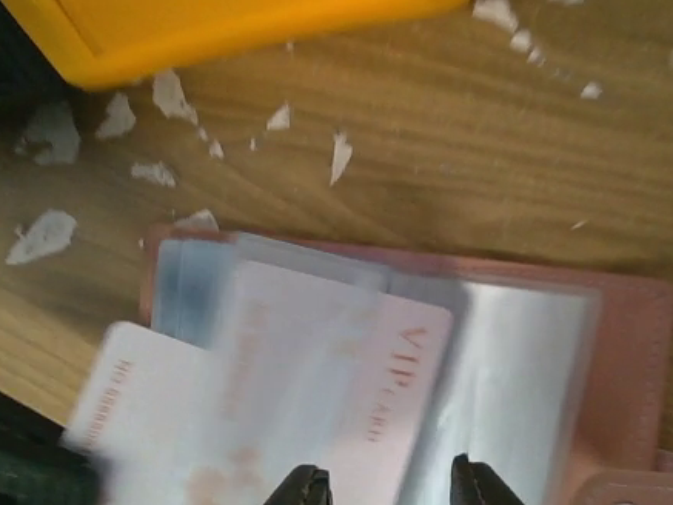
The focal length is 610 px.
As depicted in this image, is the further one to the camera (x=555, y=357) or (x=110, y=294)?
(x=110, y=294)

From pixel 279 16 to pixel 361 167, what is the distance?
0.046 meters

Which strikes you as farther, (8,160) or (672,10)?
(8,160)

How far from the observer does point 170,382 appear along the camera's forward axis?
0.438ft

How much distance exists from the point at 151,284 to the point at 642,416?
0.516 feet

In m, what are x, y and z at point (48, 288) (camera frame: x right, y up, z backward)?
(-0.106, -0.014, -0.231)

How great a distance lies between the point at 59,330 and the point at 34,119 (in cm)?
8.0

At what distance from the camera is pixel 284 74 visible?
192mm

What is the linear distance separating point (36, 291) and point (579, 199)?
0.195m

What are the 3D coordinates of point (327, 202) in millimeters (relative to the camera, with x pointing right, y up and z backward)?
(-2, 15, -183)

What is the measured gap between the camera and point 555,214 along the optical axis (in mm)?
154

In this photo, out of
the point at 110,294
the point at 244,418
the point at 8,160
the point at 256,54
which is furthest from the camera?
the point at 8,160

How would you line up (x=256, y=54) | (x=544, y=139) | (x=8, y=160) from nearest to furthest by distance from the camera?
1. (x=544, y=139)
2. (x=256, y=54)
3. (x=8, y=160)

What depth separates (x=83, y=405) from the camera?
132 millimetres

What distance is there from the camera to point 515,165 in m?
0.160

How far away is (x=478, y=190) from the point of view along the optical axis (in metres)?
0.164

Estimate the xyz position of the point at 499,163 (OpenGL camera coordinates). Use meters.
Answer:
(0.044, 0.024, -0.162)

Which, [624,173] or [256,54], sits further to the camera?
[256,54]

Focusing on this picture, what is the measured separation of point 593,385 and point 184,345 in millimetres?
100

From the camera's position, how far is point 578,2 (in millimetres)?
155

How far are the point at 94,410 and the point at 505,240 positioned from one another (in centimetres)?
10.8

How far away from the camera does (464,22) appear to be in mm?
168

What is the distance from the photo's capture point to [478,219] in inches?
6.42
